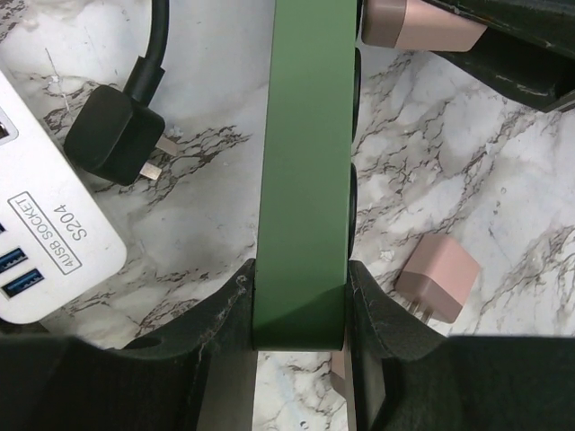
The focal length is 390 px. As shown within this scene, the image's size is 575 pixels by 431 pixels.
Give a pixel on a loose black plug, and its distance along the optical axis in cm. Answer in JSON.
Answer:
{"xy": [115, 135], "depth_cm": 16.1}

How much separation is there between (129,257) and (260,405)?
0.109m

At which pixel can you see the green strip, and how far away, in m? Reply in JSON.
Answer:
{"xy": [308, 162], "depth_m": 0.128}

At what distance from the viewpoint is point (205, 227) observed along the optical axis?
208 millimetres

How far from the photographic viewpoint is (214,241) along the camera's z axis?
20.9 cm

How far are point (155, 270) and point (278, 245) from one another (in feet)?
0.328

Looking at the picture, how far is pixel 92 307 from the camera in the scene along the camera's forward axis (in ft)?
0.620

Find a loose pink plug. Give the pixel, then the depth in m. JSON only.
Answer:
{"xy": [437, 277], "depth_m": 0.233}

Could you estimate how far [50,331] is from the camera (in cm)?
18.3

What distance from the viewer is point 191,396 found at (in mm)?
65

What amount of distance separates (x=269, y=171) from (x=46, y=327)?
0.132 m

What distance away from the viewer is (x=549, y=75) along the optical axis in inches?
6.06

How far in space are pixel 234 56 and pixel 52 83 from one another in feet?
0.281

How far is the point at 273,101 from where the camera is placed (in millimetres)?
133

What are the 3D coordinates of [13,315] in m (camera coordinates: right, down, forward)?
(-0.101, 0.037, 0.152)

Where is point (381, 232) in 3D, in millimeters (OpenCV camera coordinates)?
(61, 11, 248)

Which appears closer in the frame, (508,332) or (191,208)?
(191,208)

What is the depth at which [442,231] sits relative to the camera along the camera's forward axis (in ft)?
0.879

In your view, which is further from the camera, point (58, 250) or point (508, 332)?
point (508, 332)

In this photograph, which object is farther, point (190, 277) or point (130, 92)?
point (190, 277)

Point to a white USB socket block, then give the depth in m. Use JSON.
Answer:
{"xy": [3, 171], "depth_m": 0.150}
